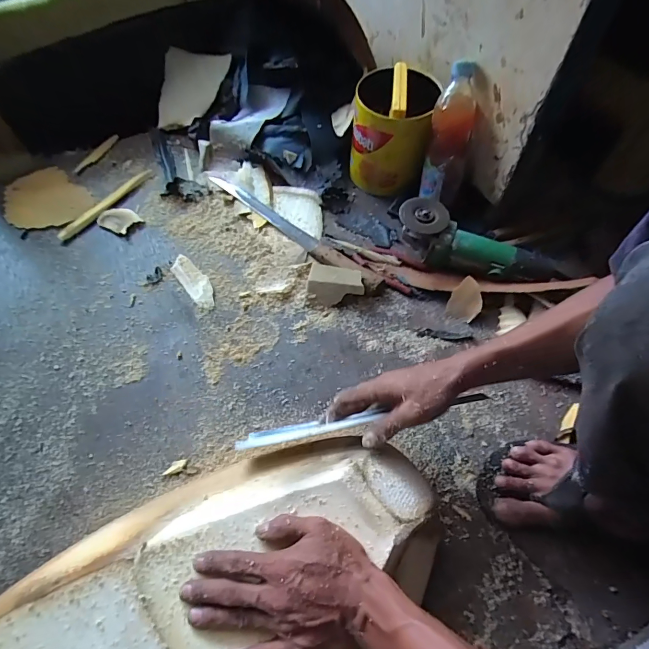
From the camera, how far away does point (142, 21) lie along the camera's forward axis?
845 mm

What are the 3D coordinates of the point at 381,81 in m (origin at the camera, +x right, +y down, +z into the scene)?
(0.100, -0.427, 0.737)

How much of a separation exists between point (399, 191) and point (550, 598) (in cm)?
69.6

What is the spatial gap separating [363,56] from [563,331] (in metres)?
0.623

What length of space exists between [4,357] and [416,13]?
0.941 m

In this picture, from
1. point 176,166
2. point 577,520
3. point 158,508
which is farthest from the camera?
point 176,166

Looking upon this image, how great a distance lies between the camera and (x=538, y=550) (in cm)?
47.2

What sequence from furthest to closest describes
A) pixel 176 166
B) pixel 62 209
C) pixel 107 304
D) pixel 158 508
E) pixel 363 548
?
pixel 176 166, pixel 62 209, pixel 107 304, pixel 158 508, pixel 363 548

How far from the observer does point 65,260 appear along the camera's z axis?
0.707m

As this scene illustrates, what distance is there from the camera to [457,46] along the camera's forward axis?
666 mm

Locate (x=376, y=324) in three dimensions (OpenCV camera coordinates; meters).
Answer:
(0.086, 0.005, 0.642)

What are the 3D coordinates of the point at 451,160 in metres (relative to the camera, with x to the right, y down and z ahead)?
(0.214, -0.271, 0.691)

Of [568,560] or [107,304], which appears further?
[107,304]

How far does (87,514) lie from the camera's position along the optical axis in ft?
1.561

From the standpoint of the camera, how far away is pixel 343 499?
359 mm

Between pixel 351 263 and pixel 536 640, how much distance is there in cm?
57.7

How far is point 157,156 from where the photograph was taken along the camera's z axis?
2.794 ft

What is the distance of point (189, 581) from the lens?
331 mm

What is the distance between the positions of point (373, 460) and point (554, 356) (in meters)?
0.214

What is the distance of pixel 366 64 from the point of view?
0.750 metres

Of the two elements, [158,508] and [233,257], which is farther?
[233,257]

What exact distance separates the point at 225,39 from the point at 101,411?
829 mm

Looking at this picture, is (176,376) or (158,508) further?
(176,376)
